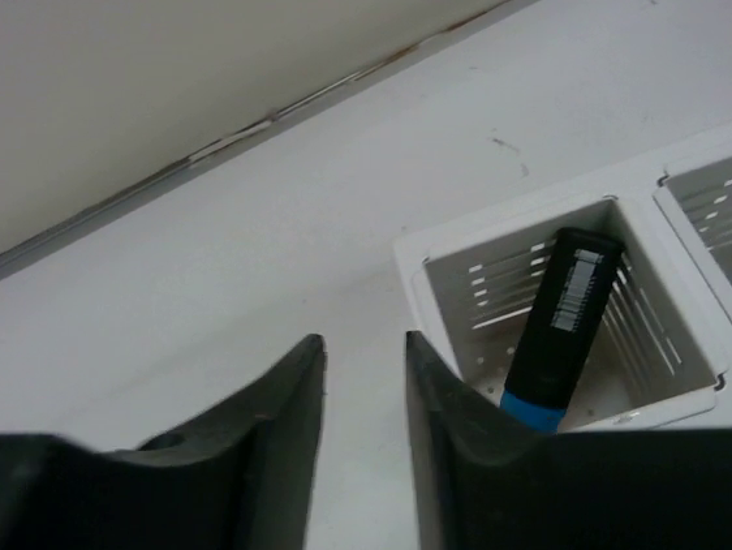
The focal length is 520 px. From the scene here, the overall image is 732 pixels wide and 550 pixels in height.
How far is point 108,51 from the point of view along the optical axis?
0.38 m

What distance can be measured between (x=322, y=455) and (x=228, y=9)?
32.7 centimetres

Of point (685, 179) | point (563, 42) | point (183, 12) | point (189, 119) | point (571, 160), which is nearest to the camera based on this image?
point (685, 179)

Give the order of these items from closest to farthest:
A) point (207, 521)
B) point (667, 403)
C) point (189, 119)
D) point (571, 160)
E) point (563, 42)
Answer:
1. point (207, 521)
2. point (667, 403)
3. point (571, 160)
4. point (563, 42)
5. point (189, 119)

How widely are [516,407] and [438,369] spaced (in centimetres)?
10.5

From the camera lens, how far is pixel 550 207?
0.19 meters

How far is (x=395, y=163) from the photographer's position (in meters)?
0.39

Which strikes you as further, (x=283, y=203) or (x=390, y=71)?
(x=390, y=71)

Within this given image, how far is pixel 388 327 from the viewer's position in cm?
33.2

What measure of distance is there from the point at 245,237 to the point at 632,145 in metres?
0.29

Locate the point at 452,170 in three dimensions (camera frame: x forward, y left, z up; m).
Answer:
(0.376, -0.064, 0.077)

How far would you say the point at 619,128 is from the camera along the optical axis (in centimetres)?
35.2

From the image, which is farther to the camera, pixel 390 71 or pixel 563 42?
pixel 390 71

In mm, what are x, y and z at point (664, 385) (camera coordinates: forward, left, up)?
(192, -115, -42)

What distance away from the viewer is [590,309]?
7.52 inches

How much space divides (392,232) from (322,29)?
19.3cm

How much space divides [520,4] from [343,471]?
1.355 ft

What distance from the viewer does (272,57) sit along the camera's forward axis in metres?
0.43

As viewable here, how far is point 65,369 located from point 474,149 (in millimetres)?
347

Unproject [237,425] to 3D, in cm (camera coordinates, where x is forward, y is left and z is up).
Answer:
(8.3, 2.0, -2.4)

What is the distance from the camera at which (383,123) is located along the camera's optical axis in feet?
1.37

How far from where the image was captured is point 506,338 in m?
0.30

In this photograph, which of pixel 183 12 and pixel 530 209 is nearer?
pixel 530 209
